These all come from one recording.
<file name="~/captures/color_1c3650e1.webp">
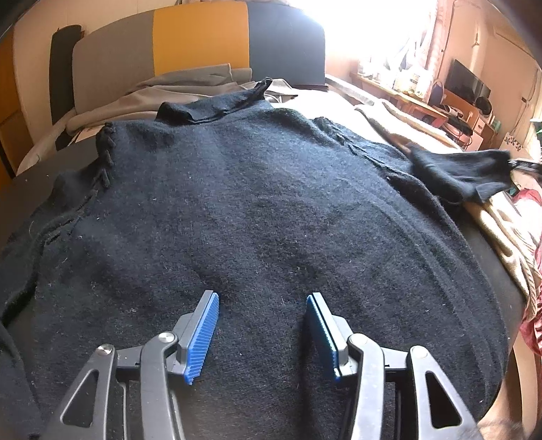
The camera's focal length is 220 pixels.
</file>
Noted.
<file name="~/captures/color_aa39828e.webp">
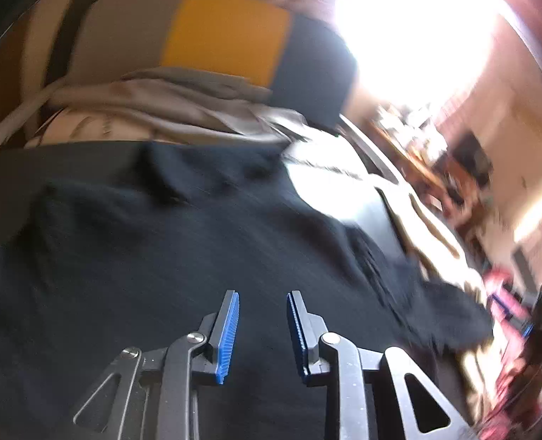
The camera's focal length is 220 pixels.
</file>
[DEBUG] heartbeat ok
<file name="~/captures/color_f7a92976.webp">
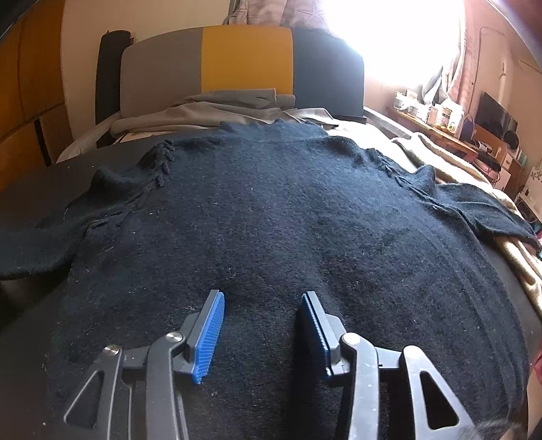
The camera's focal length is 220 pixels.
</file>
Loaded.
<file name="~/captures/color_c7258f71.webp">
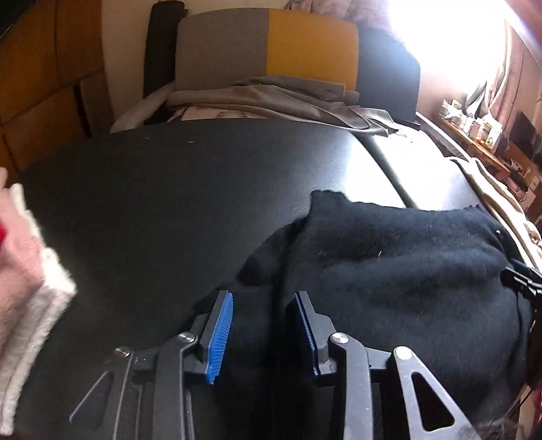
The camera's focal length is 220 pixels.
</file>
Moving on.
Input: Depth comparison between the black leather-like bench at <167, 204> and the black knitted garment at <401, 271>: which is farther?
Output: The black leather-like bench
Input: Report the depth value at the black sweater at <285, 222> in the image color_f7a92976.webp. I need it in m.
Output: Approx. 0.174 m
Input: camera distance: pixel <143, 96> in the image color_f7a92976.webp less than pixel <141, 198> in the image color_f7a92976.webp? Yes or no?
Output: No
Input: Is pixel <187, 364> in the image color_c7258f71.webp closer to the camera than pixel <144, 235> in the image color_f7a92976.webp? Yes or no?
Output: Yes
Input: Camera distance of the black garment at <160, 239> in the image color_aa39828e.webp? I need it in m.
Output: Approx. 0.145 m
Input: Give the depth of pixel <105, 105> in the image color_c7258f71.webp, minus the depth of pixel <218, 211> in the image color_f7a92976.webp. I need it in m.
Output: 0.640 m
